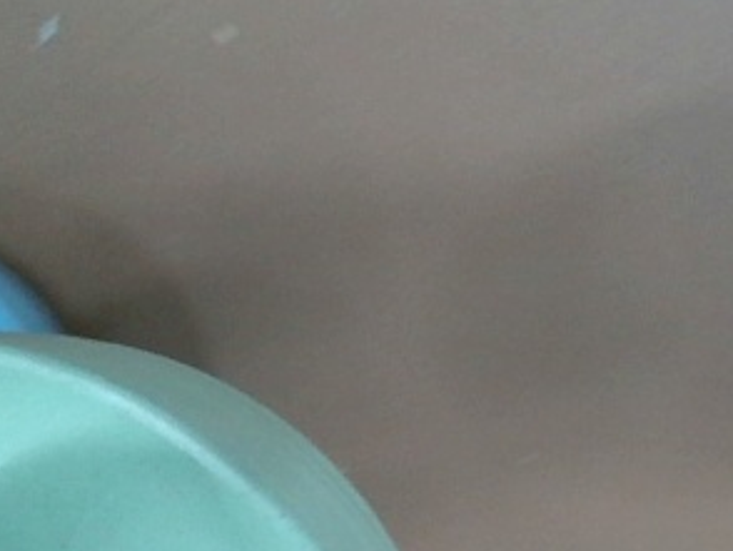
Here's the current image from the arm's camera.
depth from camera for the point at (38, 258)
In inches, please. 14.1 inches or so.
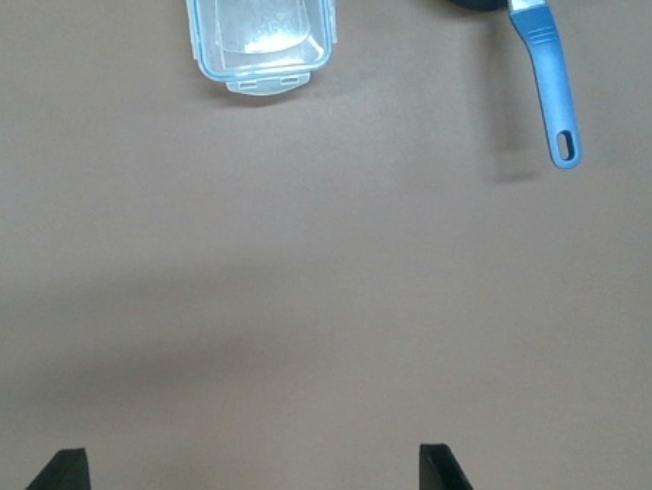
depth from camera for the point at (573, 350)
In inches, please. 26.2 inches or so.
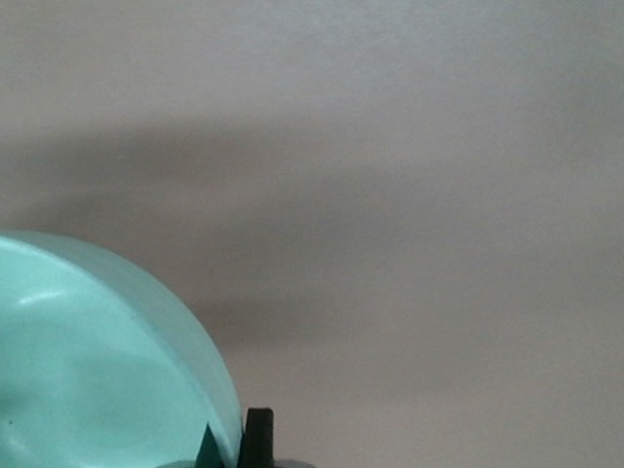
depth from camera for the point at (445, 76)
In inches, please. 9.9 inches or so.
